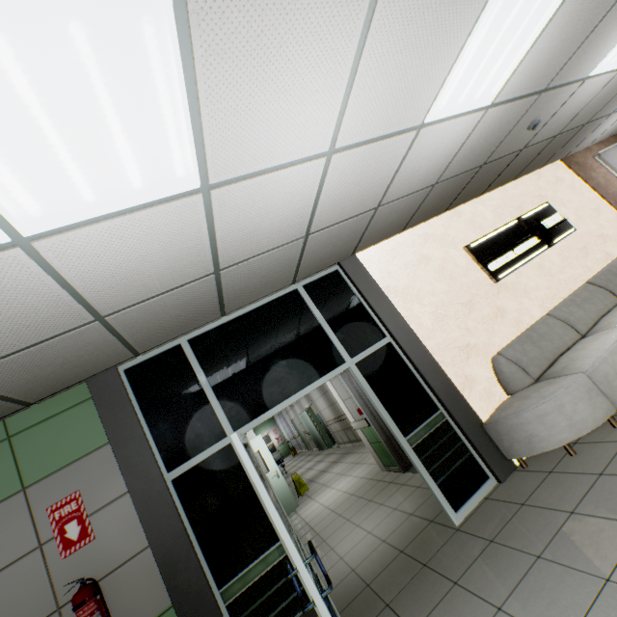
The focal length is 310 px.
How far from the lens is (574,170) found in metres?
6.60

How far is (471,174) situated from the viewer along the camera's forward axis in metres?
4.41

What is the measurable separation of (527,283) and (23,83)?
19.5 ft

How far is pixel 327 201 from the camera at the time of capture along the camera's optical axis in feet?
9.52

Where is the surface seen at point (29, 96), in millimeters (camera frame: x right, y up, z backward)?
(-1041, 789, -1150)

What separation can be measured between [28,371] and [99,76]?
2434 millimetres

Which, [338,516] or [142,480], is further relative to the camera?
[338,516]

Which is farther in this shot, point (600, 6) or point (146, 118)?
point (600, 6)

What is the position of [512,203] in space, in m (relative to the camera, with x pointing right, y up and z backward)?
(3.80, 1.95, -5.74)

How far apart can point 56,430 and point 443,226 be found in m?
5.76

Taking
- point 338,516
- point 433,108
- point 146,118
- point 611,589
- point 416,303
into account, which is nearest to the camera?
point 146,118

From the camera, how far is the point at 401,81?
2139 mm

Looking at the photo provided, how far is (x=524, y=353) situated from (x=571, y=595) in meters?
2.70

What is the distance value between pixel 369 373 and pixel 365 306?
36.6 inches

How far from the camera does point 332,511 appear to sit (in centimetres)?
611

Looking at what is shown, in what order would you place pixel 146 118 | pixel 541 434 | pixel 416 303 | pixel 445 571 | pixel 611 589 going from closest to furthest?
pixel 146 118
pixel 611 589
pixel 445 571
pixel 541 434
pixel 416 303

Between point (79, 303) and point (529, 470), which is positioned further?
point (529, 470)

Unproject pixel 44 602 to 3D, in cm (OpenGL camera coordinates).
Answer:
(-211, -235, -247)

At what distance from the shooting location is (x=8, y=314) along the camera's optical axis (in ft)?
6.34

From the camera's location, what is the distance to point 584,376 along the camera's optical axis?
10.7 feet

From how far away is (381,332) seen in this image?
4141mm

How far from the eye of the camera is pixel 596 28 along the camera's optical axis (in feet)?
9.80

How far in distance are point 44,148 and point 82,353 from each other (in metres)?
1.99
